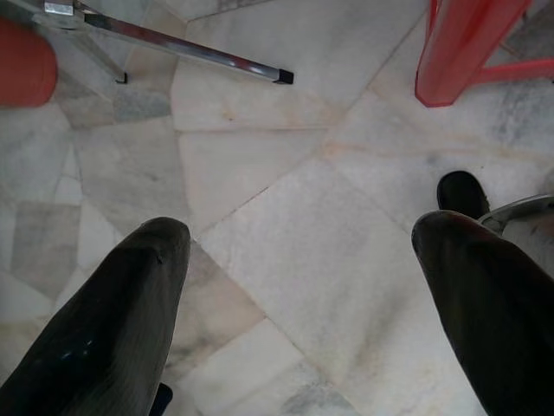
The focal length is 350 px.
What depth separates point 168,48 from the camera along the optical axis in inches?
20.08

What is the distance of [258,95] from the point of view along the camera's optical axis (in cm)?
67.1

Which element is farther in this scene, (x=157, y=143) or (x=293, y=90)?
(x=157, y=143)

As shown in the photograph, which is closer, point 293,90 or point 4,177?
point 293,90

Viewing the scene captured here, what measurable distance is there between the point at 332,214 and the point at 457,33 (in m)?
0.364

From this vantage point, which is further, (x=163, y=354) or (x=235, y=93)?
(x=235, y=93)

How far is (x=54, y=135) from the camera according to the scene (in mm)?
879

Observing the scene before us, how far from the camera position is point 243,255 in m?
0.713

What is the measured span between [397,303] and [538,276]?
1.971 feet

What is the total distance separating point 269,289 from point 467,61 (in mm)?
506

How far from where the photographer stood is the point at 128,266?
0.069m

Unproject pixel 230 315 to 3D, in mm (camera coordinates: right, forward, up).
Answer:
(-105, 736, -224)

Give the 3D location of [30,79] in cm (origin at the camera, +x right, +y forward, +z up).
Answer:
(-57.9, 80.5, 30.0)

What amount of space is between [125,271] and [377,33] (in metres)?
0.643

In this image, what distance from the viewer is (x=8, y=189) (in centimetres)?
96.1

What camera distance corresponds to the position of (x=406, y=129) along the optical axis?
59.4 cm

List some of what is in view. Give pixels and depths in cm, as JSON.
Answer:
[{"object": "stool", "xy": [460, 53], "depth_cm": 37.2}, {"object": "marble floor", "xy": [259, 217], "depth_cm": 69.4}, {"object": "metal bar", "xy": [190, 53], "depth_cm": 52.8}]

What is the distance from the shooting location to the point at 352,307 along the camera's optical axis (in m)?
0.648
